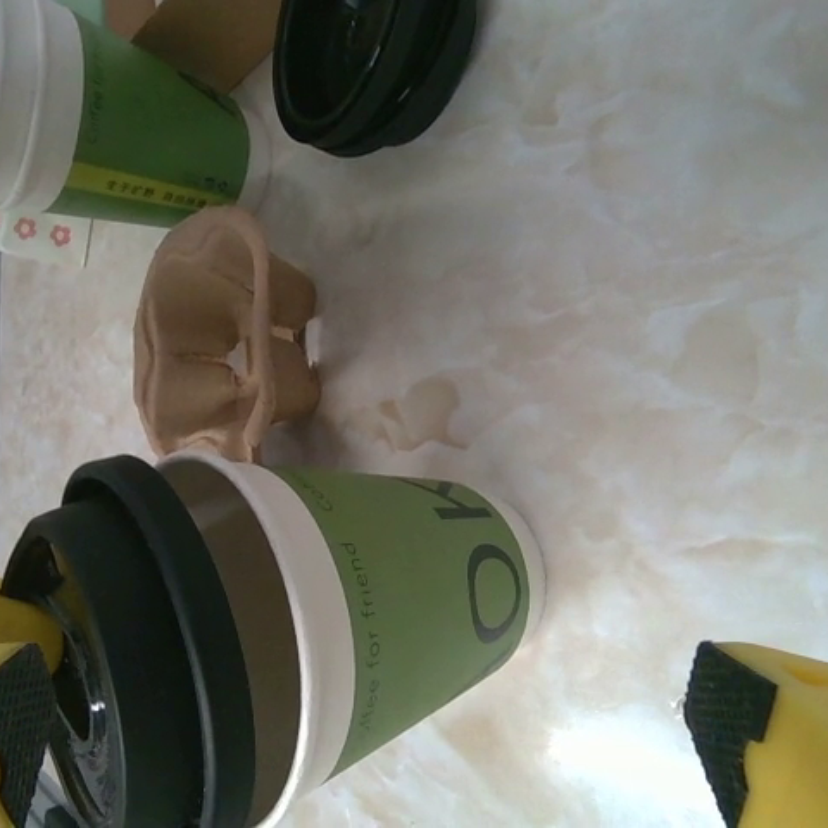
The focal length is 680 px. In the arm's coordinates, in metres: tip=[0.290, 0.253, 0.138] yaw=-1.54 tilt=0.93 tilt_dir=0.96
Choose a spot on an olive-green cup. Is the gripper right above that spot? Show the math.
Olive-green cup: at (420, 595)
Where the gripper would land: (715, 570)
Gap right in the image ≈ -0.043 m
Gap up in the image ≈ -0.004 m
Image right, in the arm's axes = (cos(yaw), sin(yaw)) = (cos(-1.54), sin(-1.54)) = (0.031, -1.000)
Image up, in the arm's axes = (-sin(yaw), cos(yaw)) = (1.000, 0.031)
Move = gap right · image right + gap up · image up = -0.043 · (0.031, -1.000) + (-0.004) · (1.000, 0.031) = (-0.005, 0.043) m
Target = tip + move = (0.290, 0.253) + (-0.005, 0.043) = (0.285, 0.296) m
Distance to move = √((-0.005)² + 0.043²) = 0.043 m
Lined up (within 0.02 m)? 0.043 ≥ 0.02, so no
